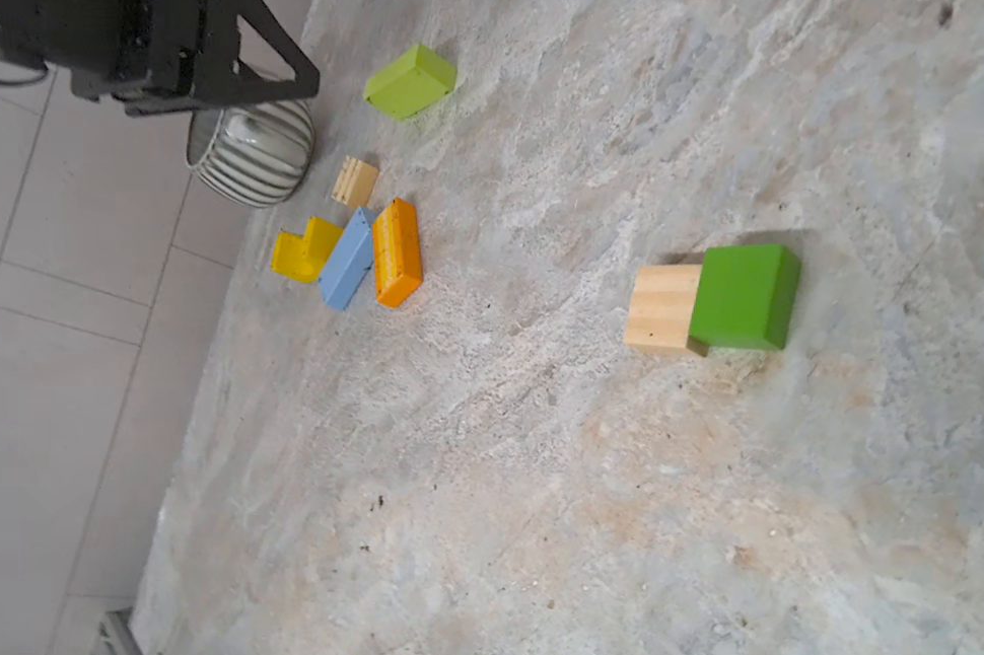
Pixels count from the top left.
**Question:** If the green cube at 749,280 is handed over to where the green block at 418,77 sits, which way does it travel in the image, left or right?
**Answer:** left

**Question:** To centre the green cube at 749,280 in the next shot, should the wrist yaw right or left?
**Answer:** right

